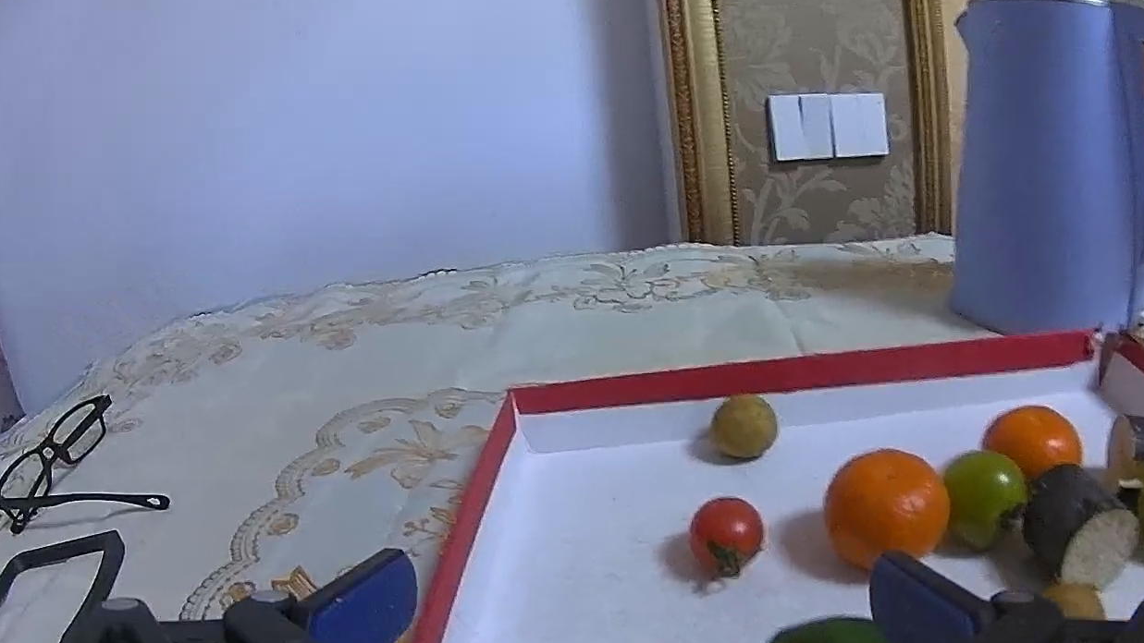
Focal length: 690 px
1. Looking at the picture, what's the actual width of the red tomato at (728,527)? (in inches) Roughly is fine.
1 inch
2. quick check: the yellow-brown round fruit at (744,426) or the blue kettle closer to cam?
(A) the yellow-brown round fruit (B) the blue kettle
A
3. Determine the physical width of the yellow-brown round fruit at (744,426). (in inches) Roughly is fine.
1 inch
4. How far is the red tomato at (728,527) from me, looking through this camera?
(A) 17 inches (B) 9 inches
B
